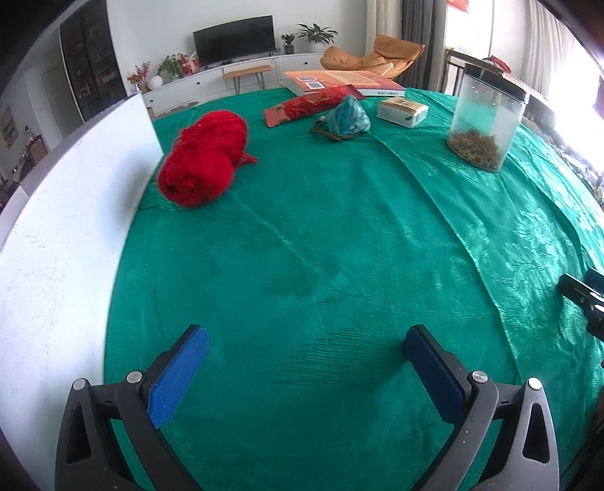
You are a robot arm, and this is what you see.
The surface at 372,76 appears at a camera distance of 36 cm.
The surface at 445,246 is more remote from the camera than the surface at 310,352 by 3 cm.
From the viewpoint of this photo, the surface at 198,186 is 15 cm away.
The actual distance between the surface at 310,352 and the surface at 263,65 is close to 269 cm.
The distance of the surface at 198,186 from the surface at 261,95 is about 32 cm.
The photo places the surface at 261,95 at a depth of 35 cm.
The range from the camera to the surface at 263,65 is 177 cm.
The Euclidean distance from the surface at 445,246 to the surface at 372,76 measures 44 cm.
